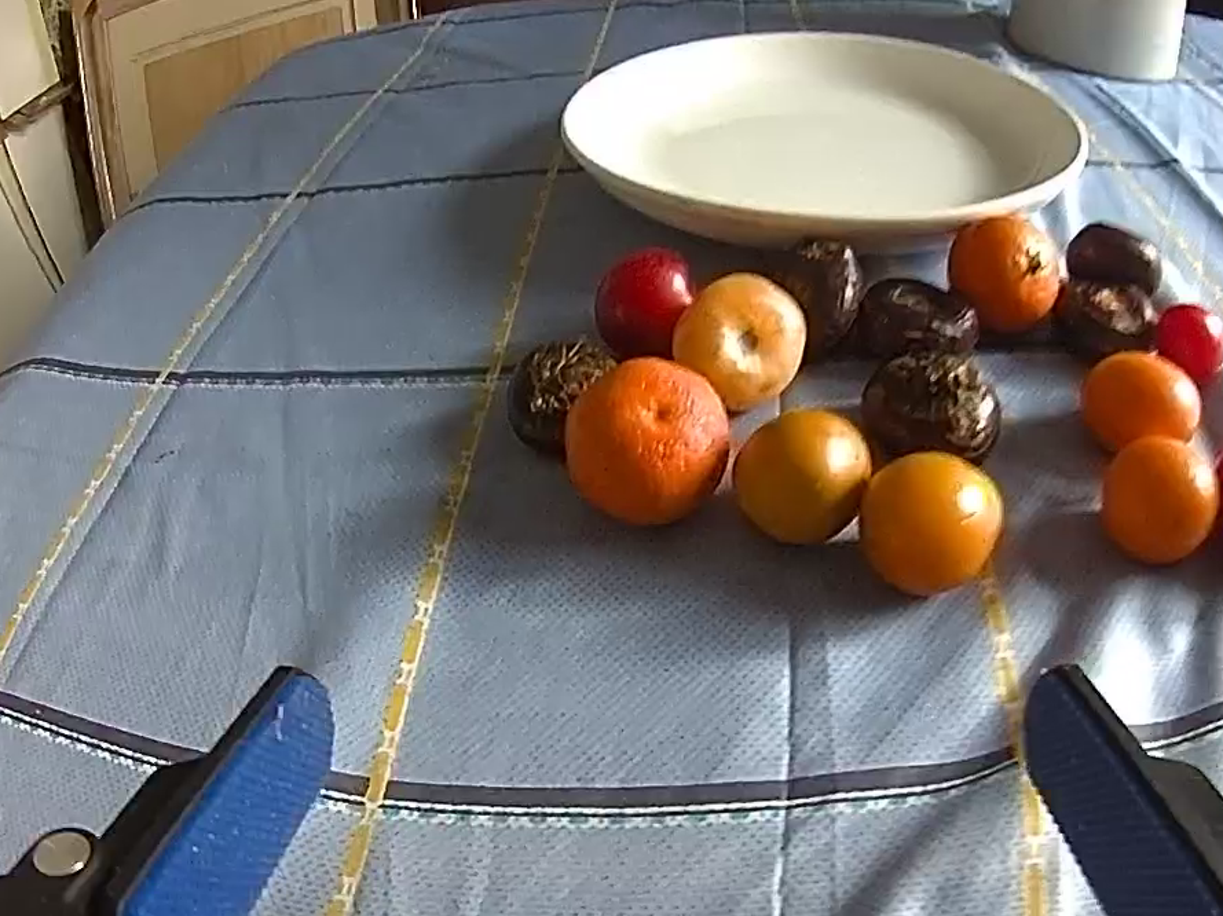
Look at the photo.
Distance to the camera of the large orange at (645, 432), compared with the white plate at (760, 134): closer.
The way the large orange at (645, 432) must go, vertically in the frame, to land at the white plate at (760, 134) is up.
